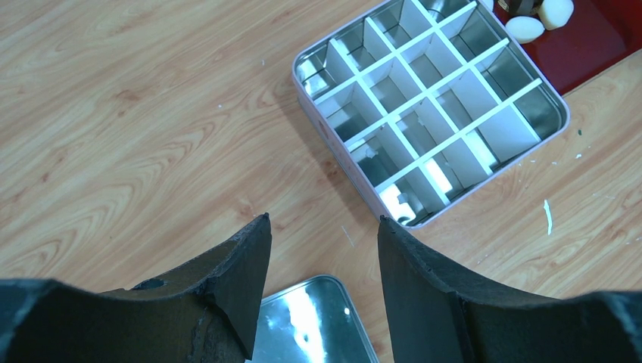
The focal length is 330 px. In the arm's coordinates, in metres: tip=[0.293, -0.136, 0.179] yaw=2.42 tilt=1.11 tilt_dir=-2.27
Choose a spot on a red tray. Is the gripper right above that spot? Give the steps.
Red tray: pixel (578, 49)
Spot straight below the gripper: (330, 240)
Offset right in the image ≈ 0.261 m
Offset up in the image ≈ 0.202 m
Image right, in the arm's axes = (cos(yaw), sin(yaw)) = (cos(2.42), sin(2.42)) = (-0.751, 0.661)
Image up, in the arm's axes = (-sin(yaw), cos(yaw)) = (-0.661, -0.751)
Move = offset right * image right + offset up * image up = 0.261 * (-0.751, 0.661) + 0.202 * (-0.661, -0.751) = (-0.330, 0.021) m
Target = tip + move = (0.293, -0.136) + (-0.330, 0.021) = (-0.037, -0.115) m
Distance to move = sqrt((-0.330)^2 + 0.021^2) = 0.331 m
Lined up (within 0.02 m)? 0.331 >= 0.02, so no
